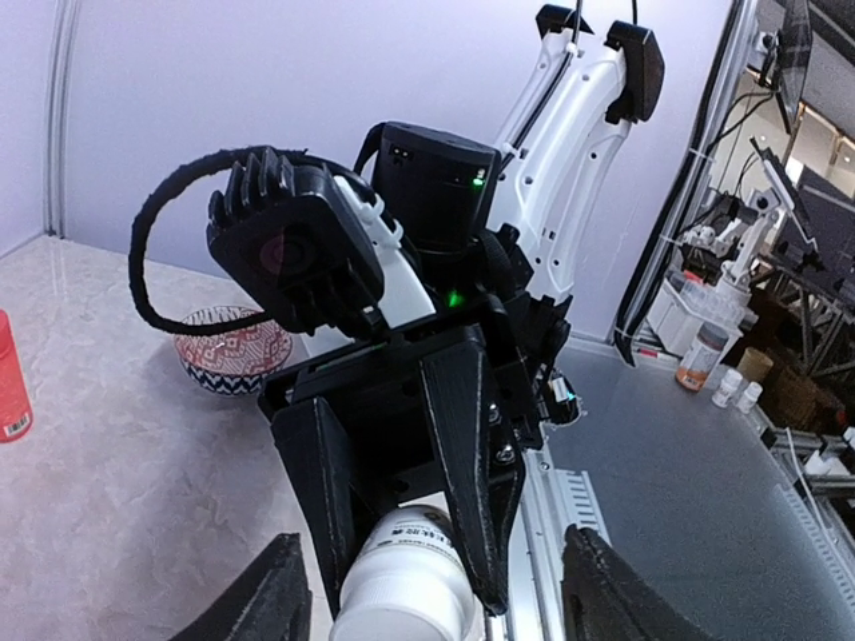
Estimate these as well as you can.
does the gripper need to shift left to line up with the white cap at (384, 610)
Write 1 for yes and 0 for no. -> 1
